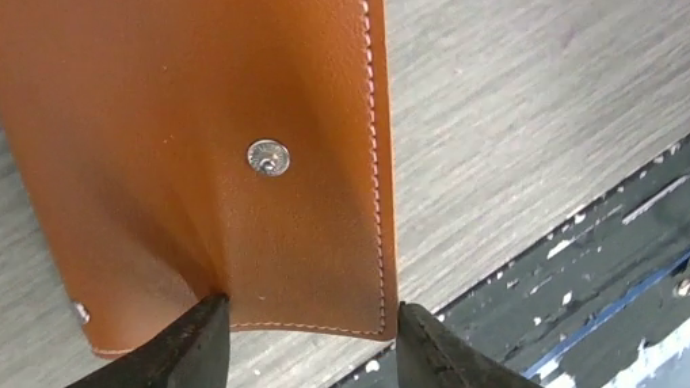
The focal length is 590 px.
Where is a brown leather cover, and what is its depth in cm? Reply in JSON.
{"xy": [178, 26], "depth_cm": 11.6}
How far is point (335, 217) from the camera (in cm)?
13.6
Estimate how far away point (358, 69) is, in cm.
12.0
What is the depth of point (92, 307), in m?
0.151
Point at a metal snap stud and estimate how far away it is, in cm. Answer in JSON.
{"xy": [270, 160], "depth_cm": 13.0}
